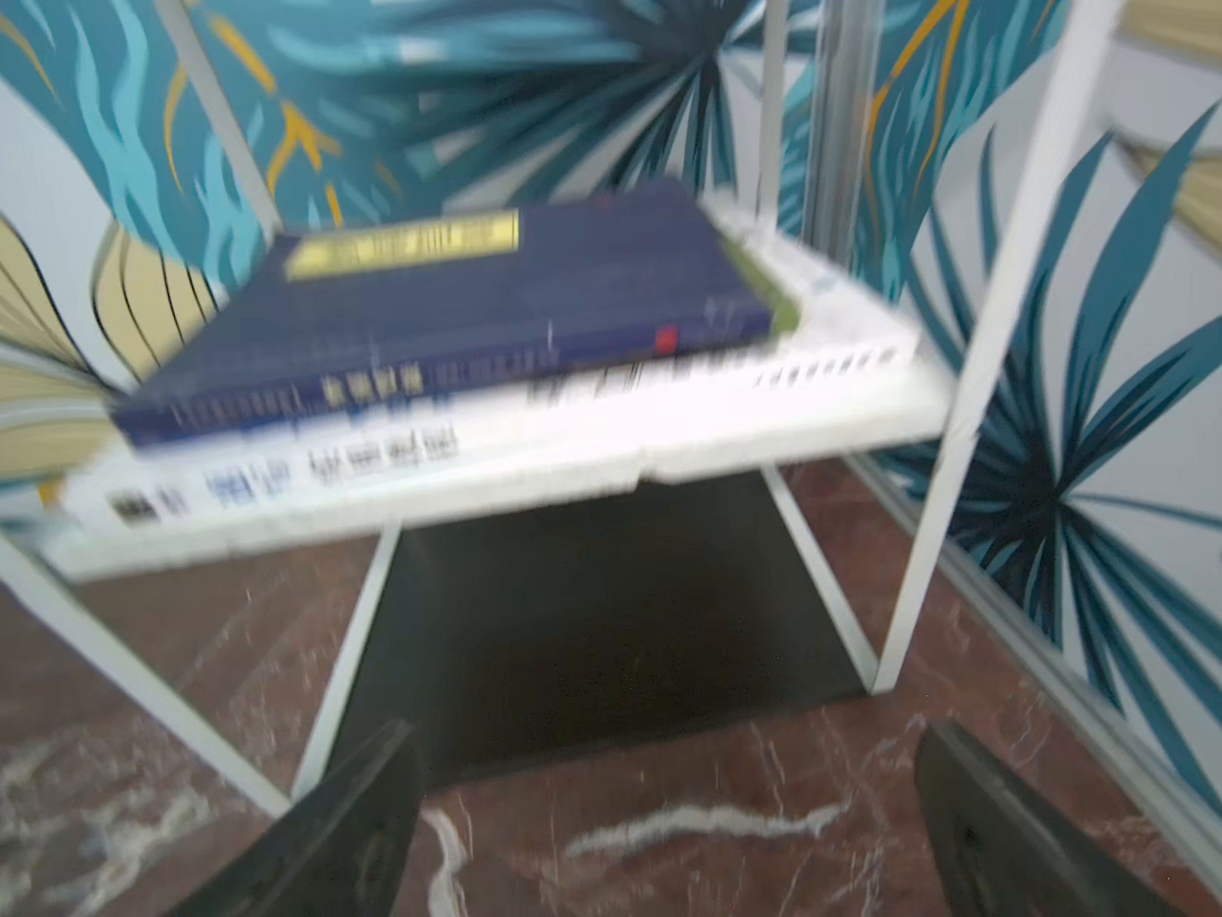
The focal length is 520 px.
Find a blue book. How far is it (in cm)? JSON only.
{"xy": [433, 307], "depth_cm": 17.3}
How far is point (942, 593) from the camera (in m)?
0.33
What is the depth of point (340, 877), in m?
0.07
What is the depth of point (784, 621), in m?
0.32
